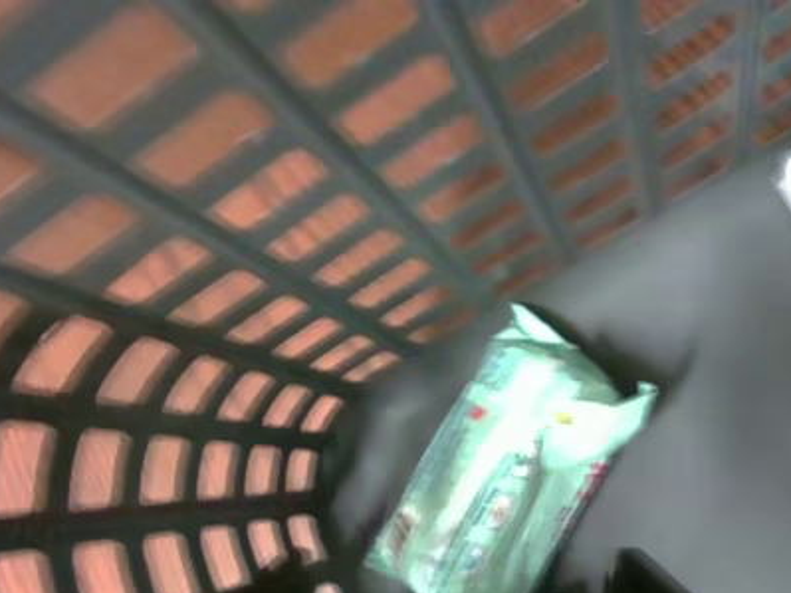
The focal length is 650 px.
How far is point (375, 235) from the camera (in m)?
0.185
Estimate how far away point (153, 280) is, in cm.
16.2
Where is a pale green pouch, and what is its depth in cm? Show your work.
Location: (540, 423)
Edge pixels: (433, 441), (573, 525)
Size in pixels = sqrt((573 - 433)**2 + (525 - 441)**2) = 163 px
Actual size ~ 5.8 cm
Depth = focal length * actual size / size in pixels = 650 * 5.8 / 163 = 23.1 cm
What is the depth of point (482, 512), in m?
0.220
